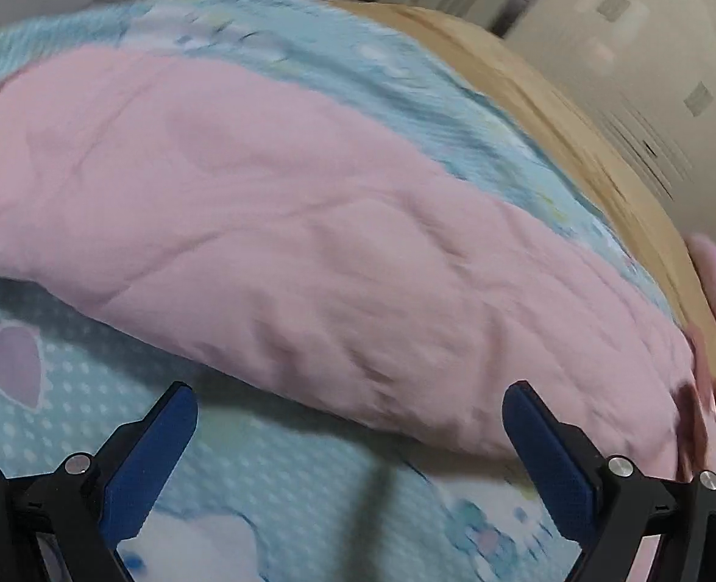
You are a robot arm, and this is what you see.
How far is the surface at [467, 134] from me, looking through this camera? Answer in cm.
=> 31.4 cm
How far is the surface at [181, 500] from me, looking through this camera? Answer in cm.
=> 9.5 cm
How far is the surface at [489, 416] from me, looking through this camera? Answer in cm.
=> 13.6 cm
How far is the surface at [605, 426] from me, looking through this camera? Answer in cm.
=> 14.9 cm
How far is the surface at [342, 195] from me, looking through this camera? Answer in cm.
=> 14.2 cm
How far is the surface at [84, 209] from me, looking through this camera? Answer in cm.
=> 8.4 cm
